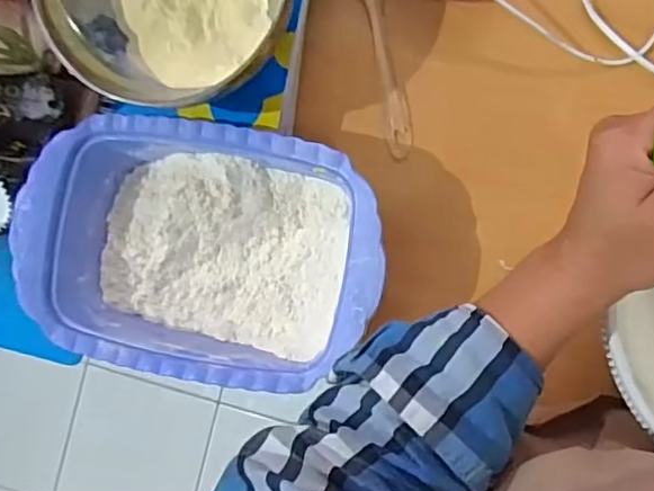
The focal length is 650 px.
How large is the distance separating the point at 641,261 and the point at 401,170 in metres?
0.265

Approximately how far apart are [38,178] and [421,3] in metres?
0.314

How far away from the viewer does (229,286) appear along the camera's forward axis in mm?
530

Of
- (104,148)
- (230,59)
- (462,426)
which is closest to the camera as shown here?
(462,426)

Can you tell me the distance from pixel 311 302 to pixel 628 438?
0.817 feet

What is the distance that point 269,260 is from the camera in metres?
0.521

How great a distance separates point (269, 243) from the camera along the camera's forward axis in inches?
20.59

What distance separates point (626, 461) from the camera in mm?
283

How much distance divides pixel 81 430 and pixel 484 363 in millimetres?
1392

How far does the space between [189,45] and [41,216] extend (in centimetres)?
16.6

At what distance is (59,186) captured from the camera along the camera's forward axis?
1.735 feet

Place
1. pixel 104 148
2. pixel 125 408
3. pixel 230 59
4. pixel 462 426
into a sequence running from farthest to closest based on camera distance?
1. pixel 125 408
2. pixel 104 148
3. pixel 230 59
4. pixel 462 426

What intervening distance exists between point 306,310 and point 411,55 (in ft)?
0.706

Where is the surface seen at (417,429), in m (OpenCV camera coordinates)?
(0.042, 0.085, 0.296)

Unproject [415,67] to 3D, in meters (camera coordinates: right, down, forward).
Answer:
(0.072, -0.141, 0.512)

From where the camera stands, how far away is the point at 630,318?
1.273 ft

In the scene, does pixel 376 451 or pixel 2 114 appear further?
pixel 2 114

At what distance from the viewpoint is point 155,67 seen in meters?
0.502

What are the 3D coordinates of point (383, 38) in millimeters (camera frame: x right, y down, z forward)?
(47, -163, 519)

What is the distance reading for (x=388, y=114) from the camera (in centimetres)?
51.3

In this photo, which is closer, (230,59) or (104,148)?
(230,59)

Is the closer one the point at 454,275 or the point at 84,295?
the point at 454,275

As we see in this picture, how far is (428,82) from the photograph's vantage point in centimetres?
50.9
